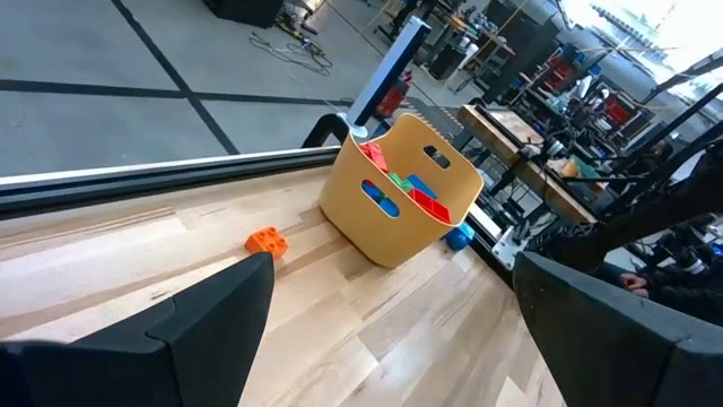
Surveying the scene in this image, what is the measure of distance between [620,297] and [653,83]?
17.976 ft

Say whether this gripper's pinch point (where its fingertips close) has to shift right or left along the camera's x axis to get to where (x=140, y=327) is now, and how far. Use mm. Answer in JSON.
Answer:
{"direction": "left", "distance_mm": 48}

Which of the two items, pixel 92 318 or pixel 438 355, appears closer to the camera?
pixel 92 318

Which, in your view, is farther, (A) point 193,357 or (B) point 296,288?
(B) point 296,288

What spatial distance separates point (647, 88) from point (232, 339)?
5523 millimetres

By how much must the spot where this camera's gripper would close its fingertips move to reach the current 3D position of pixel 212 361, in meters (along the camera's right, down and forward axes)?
(-0.040, 0.011, -0.038)

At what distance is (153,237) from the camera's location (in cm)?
34.3

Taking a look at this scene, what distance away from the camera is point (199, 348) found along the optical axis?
0.067 meters

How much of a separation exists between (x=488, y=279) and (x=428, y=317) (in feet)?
0.708

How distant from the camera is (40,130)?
1.365 meters

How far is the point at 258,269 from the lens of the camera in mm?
92

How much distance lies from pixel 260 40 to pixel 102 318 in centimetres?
335.1

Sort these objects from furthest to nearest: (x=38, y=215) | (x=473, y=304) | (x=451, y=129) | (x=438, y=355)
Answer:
(x=451, y=129) → (x=473, y=304) → (x=438, y=355) → (x=38, y=215)

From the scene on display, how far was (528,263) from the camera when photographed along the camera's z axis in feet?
0.326

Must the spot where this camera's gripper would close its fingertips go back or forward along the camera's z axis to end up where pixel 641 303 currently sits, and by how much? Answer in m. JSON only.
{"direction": "back", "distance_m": 0.037}

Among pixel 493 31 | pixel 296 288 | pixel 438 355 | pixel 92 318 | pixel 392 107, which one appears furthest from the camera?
pixel 493 31

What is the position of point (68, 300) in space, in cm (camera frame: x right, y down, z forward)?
(-22.0, 7.0, 27.0)

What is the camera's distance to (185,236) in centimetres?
36.3

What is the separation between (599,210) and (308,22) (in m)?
3.670

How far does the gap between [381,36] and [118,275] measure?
5.821 metres

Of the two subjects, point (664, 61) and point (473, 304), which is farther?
point (664, 61)

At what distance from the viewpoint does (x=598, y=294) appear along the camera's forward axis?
77mm

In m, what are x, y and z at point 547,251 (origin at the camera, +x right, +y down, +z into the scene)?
(0.321, 0.078, 0.638)

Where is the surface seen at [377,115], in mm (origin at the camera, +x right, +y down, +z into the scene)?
(128, -828, 3341)

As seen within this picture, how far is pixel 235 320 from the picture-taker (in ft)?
0.266

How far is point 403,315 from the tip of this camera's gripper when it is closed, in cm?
37.4

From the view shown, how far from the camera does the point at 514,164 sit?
1630mm
